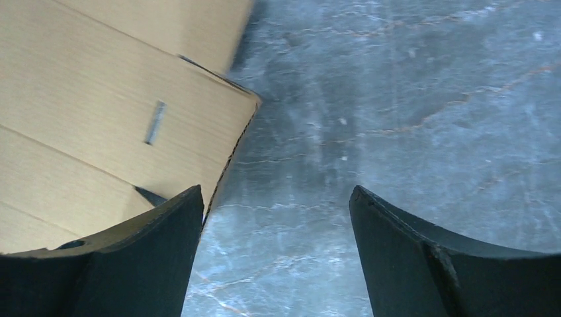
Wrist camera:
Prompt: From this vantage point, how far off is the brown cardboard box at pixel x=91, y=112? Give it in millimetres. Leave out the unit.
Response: 187

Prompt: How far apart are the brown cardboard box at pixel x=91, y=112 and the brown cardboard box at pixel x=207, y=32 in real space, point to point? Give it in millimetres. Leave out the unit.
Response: 93

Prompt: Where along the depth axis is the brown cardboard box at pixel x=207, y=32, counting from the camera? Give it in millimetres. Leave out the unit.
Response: 175

